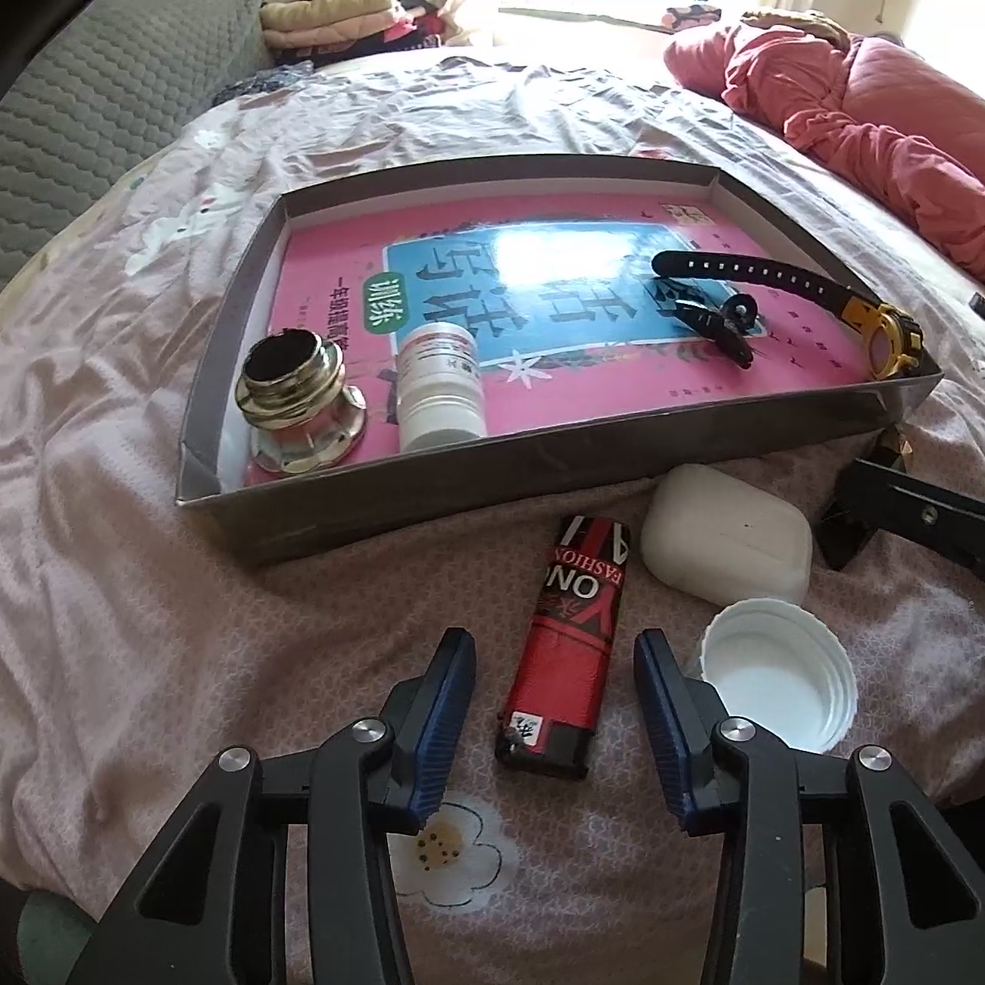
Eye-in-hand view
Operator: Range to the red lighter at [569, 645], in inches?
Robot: Estimated at 4.6 in.
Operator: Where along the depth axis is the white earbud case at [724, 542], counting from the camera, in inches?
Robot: 5.3 in from the camera.
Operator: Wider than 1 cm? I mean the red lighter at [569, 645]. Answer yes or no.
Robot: yes
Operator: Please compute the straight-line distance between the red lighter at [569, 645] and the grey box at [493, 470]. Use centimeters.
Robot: Around 4.9 cm.
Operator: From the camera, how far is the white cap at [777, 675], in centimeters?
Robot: Around 11.9 cm.
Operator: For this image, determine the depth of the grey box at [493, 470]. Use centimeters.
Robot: The depth is 12.2 cm.
